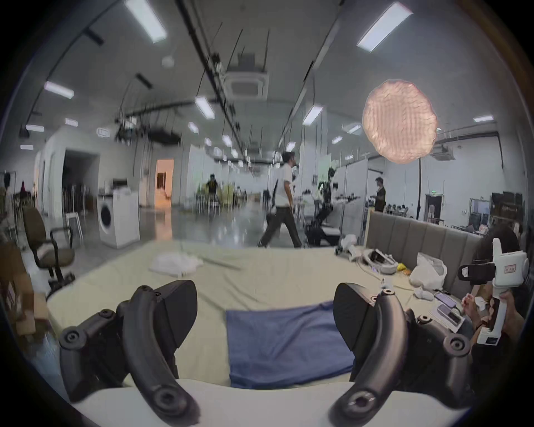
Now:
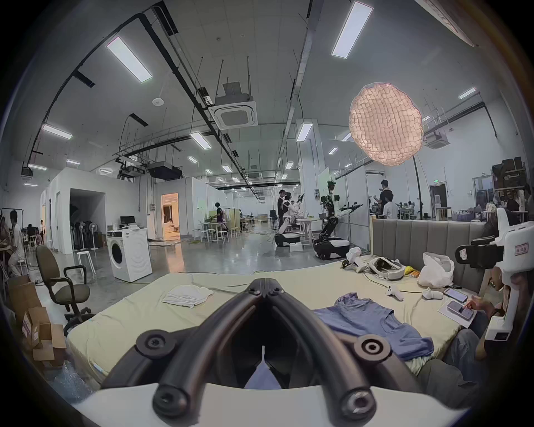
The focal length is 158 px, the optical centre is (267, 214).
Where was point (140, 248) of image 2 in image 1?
[130, 213]
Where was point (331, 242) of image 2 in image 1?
[323, 229]
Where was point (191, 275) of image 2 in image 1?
[181, 243]
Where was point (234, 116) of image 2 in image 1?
[244, 87]
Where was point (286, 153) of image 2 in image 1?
[290, 134]
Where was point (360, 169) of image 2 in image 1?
[362, 162]
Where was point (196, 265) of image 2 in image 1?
[184, 236]
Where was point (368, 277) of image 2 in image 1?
[361, 267]
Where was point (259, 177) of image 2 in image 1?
[258, 154]
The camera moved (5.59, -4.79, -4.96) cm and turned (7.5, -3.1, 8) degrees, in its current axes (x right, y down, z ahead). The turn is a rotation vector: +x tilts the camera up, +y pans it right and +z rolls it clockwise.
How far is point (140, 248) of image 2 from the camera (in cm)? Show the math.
In image 1: (130, 213)
Lens distortion: too large to triangulate
Estimated depth ≈ 204.9 cm
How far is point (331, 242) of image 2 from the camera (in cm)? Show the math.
In image 1: (323, 229)
Lens distortion: small
Without the rotation = (323, 229) rotated by (-7.5, 3.1, -8) degrees = (337, 242)
Shift in x = 337 - 331 = 6 px, too small to triangulate
Estimated depth ≈ 283.6 cm
